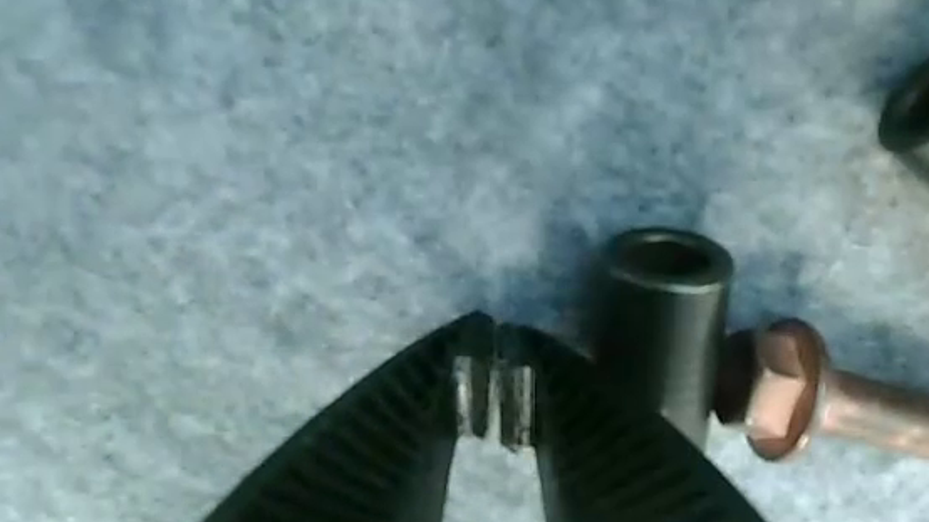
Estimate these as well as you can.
The physical width of the dark sleeve comes out to two centimetres.
The image puts the bolt at a depth of eleven centimetres.
The distance from the camera to the dark sleeve is ten centimetres.
